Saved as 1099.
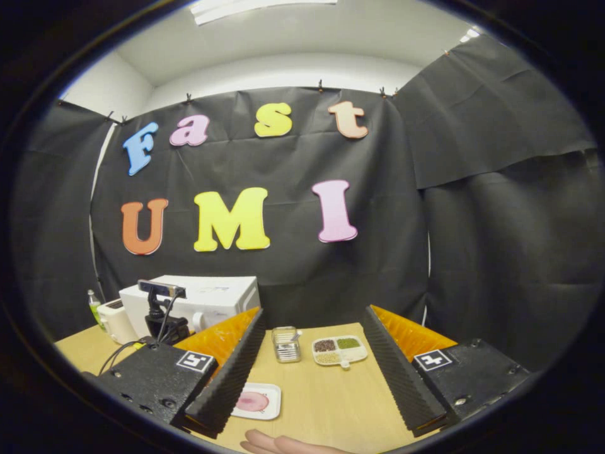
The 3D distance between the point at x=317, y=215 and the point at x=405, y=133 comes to 734 millimeters.
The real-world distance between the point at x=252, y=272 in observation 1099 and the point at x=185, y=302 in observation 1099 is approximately 427 millimeters.
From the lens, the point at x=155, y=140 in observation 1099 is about 824 millimeters away.
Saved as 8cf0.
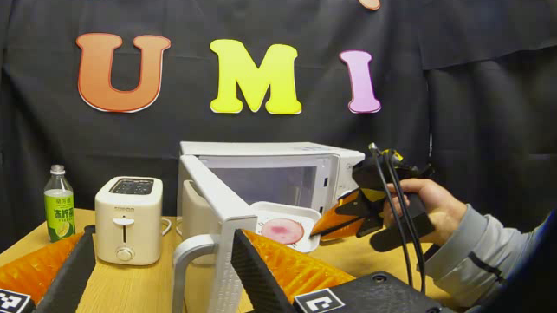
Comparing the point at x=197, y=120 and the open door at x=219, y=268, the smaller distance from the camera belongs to the open door at x=219, y=268.
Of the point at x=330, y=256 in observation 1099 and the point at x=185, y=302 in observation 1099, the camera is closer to the point at x=185, y=302 in observation 1099.
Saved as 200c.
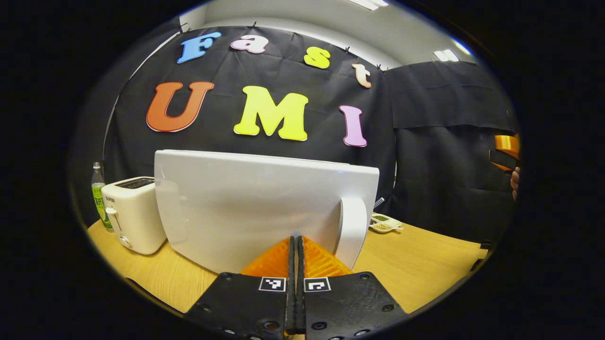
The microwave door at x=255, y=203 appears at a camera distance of 136 millimeters.
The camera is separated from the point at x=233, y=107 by 563 millimeters.
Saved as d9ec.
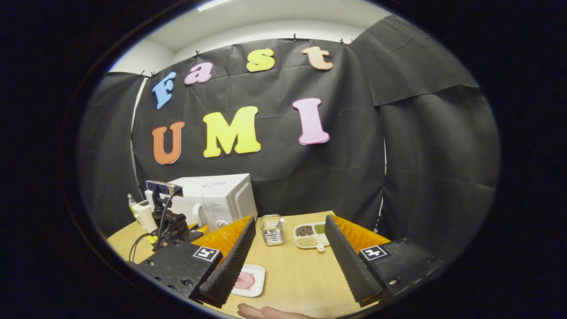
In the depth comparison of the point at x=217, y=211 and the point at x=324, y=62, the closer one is the point at x=217, y=211.
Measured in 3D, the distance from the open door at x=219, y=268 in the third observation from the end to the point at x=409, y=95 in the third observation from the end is 1229 millimeters.
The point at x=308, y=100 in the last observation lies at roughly 721 millimeters from the camera.
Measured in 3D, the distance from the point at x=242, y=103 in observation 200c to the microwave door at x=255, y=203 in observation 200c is 630 millimeters.
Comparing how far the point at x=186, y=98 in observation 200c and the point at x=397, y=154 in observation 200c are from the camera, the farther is the point at x=397, y=154 in observation 200c.
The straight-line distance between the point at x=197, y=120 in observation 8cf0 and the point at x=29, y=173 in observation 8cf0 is 571 millimeters.
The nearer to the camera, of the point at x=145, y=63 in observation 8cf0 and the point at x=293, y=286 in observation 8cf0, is the point at x=293, y=286 in observation 8cf0.
